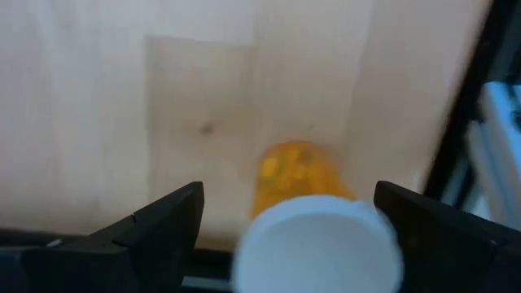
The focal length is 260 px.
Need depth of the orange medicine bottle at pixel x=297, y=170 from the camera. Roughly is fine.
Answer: About 12 centimetres
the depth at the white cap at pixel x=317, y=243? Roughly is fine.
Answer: About 7 centimetres
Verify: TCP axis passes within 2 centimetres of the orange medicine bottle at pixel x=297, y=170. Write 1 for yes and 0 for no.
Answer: 1
